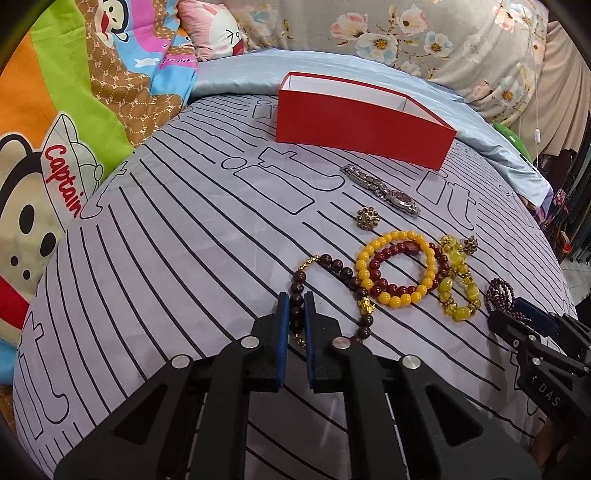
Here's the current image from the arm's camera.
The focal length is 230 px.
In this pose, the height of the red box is 0.064 metres.
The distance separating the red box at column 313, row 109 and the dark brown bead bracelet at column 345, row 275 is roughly 0.180 metres.
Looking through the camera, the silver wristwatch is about 0.193 metres away.
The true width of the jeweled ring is 0.018 metres.
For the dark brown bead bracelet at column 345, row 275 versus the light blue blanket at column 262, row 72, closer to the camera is the dark brown bead bracelet.
